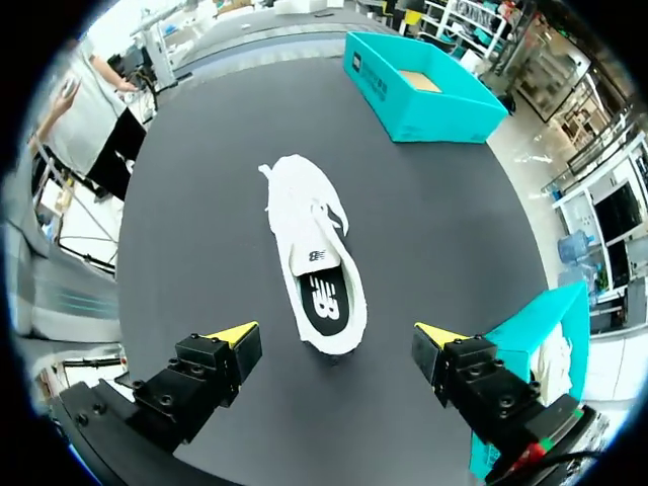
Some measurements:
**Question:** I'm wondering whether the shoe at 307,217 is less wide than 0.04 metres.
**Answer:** no

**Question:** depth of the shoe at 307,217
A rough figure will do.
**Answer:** approximately 0.25 metres

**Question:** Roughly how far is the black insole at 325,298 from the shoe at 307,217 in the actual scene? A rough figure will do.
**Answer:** approximately 0.10 metres

